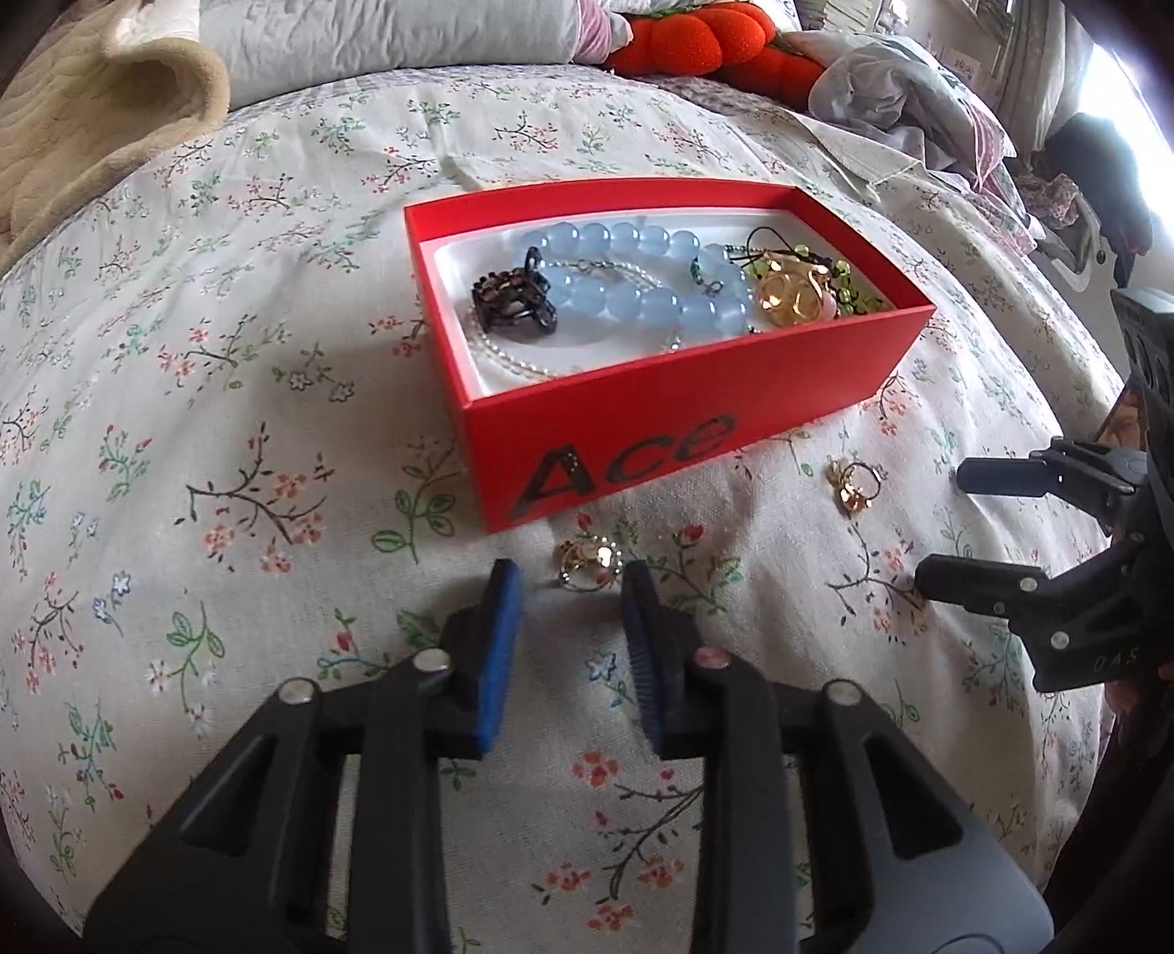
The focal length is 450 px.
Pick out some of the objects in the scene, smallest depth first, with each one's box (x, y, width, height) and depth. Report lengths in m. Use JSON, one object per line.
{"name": "red box", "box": [404, 178, 530, 354], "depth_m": 0.099}
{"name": "black hair claw clip", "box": [472, 247, 85, 88], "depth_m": 0.115}
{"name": "gold ring", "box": [557, 535, 66, 58], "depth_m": 0.128}
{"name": "light blue bead bracelet", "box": [520, 222, 234, 114], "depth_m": 0.141}
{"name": "gold ring", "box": [831, 461, 50, 54], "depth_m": 0.144}

